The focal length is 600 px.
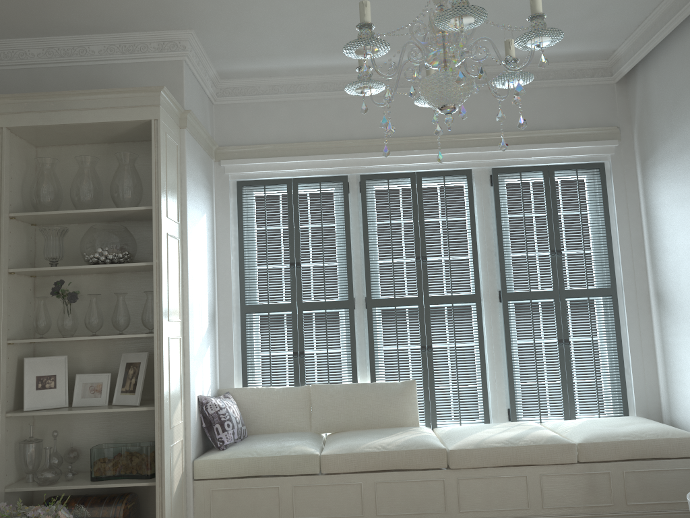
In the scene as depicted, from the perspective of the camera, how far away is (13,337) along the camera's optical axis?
11.5ft

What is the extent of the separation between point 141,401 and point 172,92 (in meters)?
1.98

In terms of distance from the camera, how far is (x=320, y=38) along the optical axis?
13.4 ft

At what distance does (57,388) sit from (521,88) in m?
3.15

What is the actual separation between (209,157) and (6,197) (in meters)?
1.48

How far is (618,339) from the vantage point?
175 inches

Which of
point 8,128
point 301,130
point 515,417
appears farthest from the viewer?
point 301,130

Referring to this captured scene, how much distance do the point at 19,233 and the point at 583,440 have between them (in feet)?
12.0

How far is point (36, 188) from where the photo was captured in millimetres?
3586

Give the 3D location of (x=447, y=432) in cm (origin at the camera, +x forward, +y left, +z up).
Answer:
(413, -71, -119)

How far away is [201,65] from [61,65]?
904 millimetres

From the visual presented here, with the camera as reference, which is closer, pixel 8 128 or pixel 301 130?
pixel 8 128

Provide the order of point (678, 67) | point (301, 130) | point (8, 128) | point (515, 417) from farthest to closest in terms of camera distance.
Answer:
point (301, 130)
point (515, 417)
point (678, 67)
point (8, 128)

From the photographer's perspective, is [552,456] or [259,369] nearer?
[552,456]

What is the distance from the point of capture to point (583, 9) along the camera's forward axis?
12.7 feet

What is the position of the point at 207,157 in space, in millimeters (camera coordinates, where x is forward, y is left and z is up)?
(4439, 1024, 753)

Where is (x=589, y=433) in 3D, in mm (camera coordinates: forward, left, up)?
(3791, -1550, -1105)

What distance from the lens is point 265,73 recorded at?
459cm

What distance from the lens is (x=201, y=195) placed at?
4221 millimetres

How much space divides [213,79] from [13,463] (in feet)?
9.62

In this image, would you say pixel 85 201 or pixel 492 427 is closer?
pixel 85 201

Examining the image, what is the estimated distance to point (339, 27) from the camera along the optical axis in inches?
155

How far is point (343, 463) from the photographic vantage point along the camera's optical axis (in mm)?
3649
